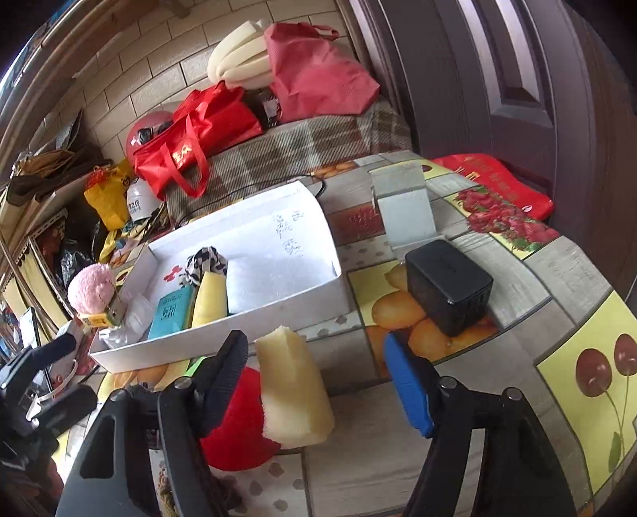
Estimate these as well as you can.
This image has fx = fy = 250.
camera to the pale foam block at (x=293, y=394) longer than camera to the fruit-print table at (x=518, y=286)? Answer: No
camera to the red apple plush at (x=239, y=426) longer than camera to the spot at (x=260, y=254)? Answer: No
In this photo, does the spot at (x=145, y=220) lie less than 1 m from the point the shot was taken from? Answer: Yes
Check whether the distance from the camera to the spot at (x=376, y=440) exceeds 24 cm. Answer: No
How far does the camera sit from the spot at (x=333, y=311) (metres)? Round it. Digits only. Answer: 0.19
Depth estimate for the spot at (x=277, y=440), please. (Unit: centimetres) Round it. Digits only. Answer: 10
